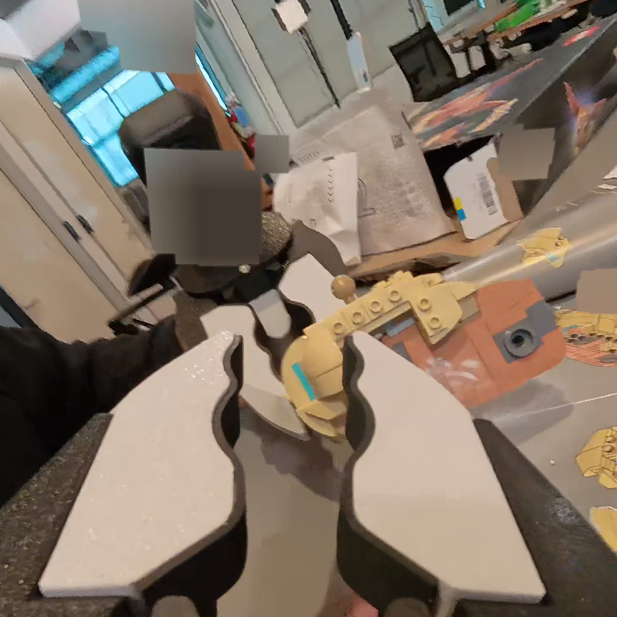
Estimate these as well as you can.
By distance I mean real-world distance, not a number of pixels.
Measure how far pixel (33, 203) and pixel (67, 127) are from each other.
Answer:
123.1cm
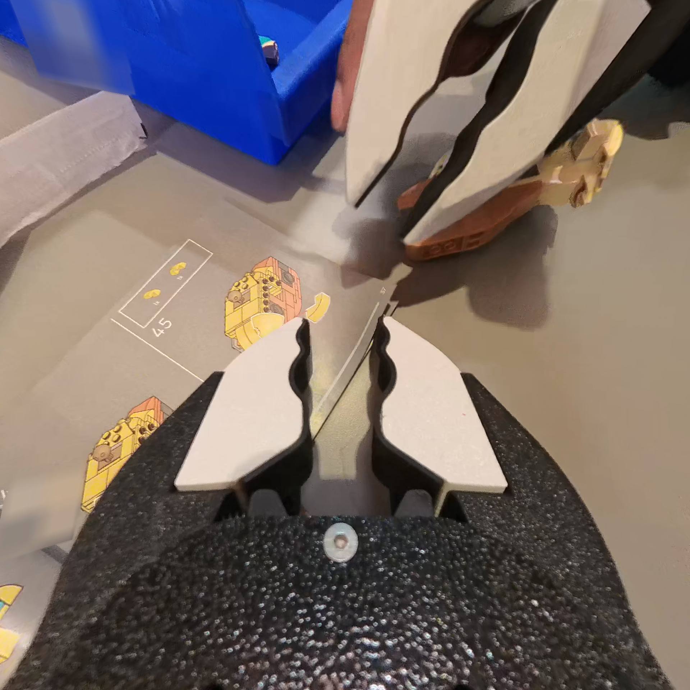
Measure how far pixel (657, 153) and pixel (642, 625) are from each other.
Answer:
29.2cm
